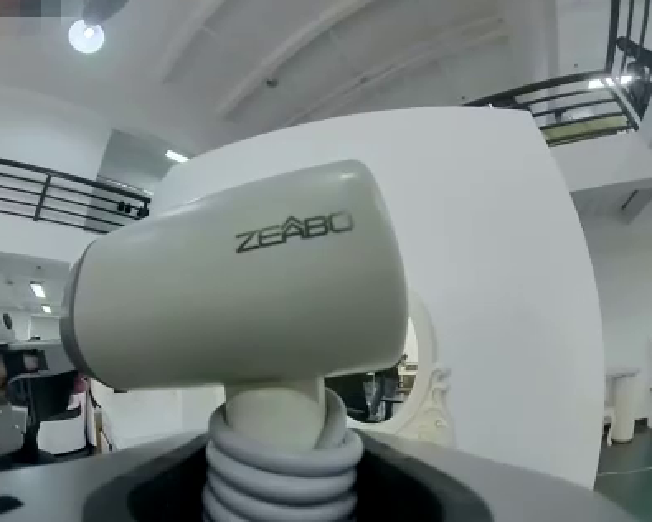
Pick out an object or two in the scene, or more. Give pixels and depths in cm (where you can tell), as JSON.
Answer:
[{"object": "cream hair dryer", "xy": [238, 281], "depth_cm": 6.0}, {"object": "grey coiled cord", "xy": [283, 514]}]

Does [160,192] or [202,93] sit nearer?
[160,192]

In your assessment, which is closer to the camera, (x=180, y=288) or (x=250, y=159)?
(x=180, y=288)

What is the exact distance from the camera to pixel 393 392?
803mm

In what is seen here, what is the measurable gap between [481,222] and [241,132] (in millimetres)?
5535

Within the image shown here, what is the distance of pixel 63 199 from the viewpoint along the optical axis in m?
2.383

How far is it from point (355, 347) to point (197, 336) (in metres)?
0.043

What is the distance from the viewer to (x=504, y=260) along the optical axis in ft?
2.406

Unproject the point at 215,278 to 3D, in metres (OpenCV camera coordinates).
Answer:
(-0.028, 0.004, 0.060)

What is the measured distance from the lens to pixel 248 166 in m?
1.709

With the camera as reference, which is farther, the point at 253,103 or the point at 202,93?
the point at 253,103

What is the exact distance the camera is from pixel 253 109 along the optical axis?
472.8cm

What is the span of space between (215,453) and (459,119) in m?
1.231

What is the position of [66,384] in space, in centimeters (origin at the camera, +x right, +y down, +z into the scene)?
(-26.4, 11.5, 15.2)

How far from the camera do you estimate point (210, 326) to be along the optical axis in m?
0.058

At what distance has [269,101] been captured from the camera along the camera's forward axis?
4.669 m

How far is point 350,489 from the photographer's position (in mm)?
57
